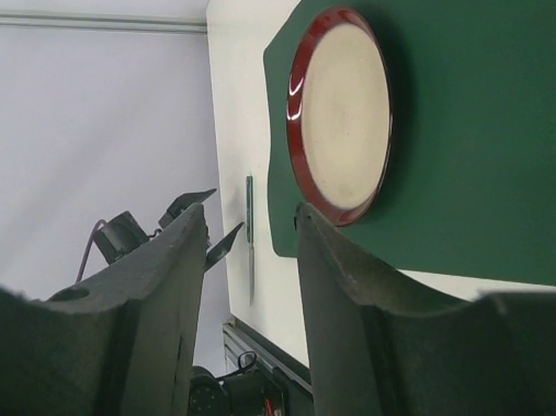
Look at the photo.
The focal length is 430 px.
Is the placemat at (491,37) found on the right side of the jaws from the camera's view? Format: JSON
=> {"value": true}
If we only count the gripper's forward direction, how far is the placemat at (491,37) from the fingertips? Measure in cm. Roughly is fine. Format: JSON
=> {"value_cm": 13}
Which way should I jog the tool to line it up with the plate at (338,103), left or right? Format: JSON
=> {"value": "right"}
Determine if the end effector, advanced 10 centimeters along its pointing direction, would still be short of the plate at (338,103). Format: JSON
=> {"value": true}
